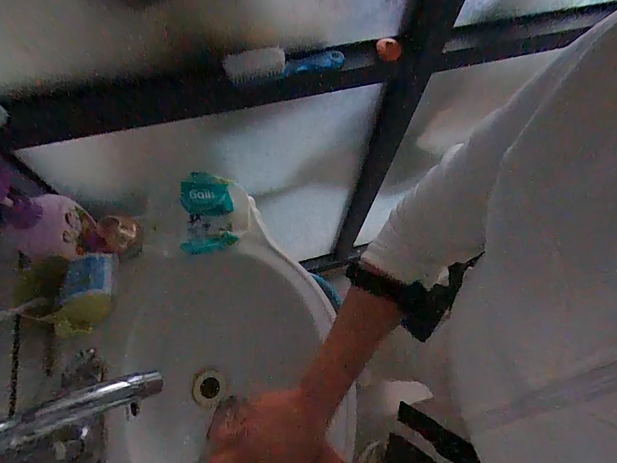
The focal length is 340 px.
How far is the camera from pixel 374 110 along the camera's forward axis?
2.033 ft

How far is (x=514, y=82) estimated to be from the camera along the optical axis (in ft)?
2.012

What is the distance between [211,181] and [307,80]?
248 millimetres

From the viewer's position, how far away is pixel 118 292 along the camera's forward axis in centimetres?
54.6

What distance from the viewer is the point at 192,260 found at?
57.2cm

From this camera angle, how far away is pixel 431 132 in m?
0.704

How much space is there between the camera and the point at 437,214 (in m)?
0.359

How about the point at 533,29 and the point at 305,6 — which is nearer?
the point at 305,6

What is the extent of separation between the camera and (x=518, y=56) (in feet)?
1.839

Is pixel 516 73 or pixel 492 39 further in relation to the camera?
pixel 516 73

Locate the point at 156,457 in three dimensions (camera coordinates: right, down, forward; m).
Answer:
(-0.221, 0.329, 0.491)

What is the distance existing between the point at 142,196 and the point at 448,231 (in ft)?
1.796

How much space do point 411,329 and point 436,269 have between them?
83 millimetres

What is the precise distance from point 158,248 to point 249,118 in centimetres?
25.7

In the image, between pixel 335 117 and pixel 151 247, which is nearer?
pixel 151 247

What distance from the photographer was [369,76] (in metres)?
0.498

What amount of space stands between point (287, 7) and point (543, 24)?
408mm

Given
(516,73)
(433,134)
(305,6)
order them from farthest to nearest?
1. (433,134)
2. (516,73)
3. (305,6)

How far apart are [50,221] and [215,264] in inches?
9.48

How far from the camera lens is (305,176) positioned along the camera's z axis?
775 mm

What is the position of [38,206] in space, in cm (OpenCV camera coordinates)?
(-36.4, -3.4, 45.5)

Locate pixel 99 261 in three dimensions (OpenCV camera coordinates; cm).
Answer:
(-28.4, 4.1, 45.9)

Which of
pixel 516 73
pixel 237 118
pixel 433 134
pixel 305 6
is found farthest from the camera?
pixel 433 134
